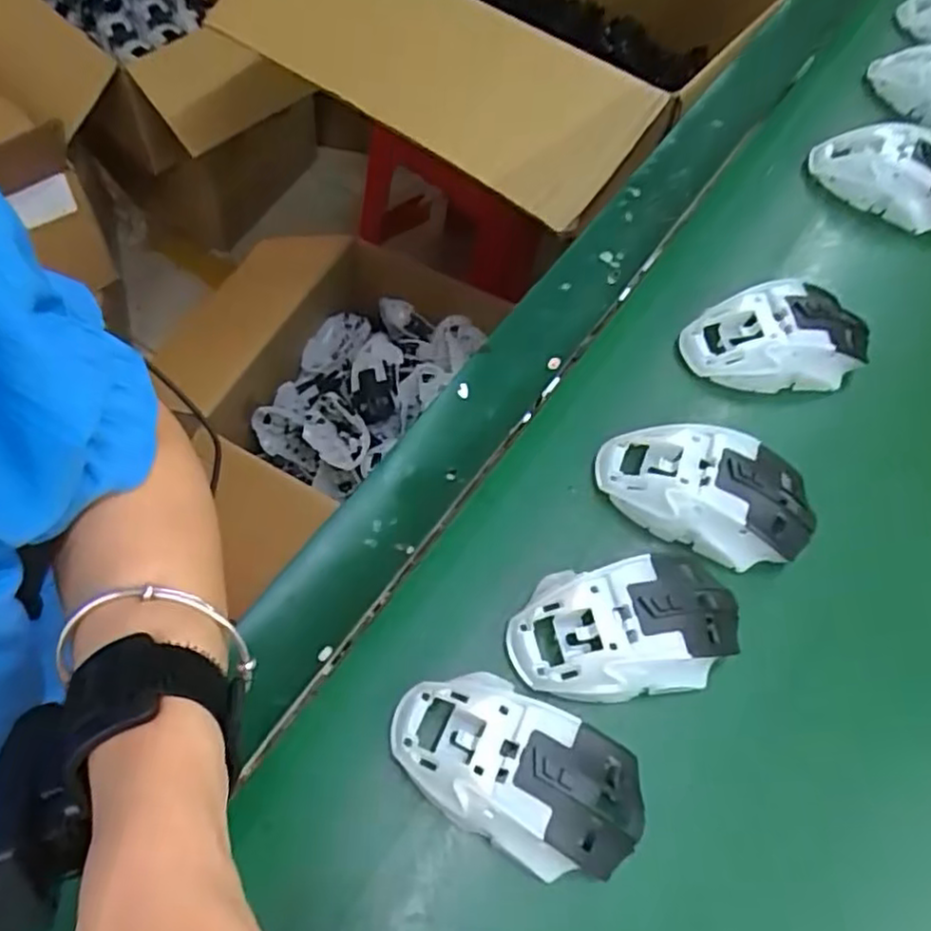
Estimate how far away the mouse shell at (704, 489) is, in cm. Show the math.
Endpoints: (602, 444), (813, 535)
Real span ≈ 12.8 cm
Span in the image = √((813 − 602)² + (535 − 444)²) = 230 px
Focal length ≈ 700 px
Depth = focal length × real span ÷ span in the image = 700 × 12.8 ÷ 230 = 39.0 cm
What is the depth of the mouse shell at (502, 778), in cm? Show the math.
Endpoints: (402, 696), (634, 848)
Real span ≈ 12.7 cm
Span in the image = √((634 − 402)² + (848 − 696)²) = 277 px
Depth = focal length × real span ÷ span in the image = 700 × 12.7 ÷ 277 = 32.1 cm
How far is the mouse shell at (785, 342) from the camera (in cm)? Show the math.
Endpoints: (677, 339), (868, 338)
Real span ≈ 12.1 cm
Span in the image = √((868 − 677)² + (339 − 338)²) = 191 px
Depth = focal length × real span ÷ span in the image = 700 × 12.1 ÷ 191 = 44.3 cm
